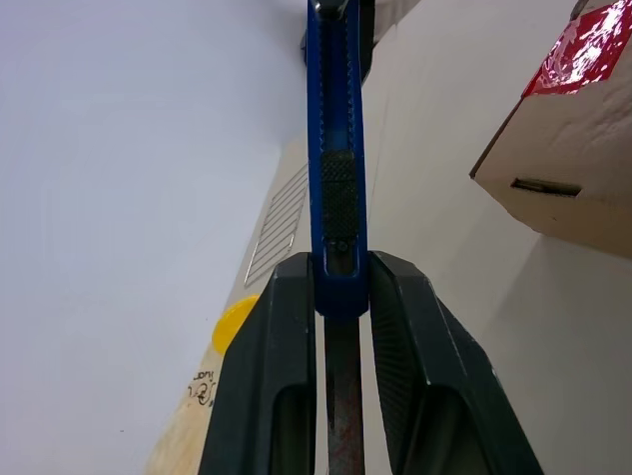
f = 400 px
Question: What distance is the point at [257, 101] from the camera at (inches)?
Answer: 32.7 in

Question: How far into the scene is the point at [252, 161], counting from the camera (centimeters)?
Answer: 80.9 cm

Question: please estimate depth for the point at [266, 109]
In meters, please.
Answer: 0.836 m

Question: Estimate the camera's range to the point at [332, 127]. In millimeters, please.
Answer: 102 mm

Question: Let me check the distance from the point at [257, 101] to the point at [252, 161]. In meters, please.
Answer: 0.133 m

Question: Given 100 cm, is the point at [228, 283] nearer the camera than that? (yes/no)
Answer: yes

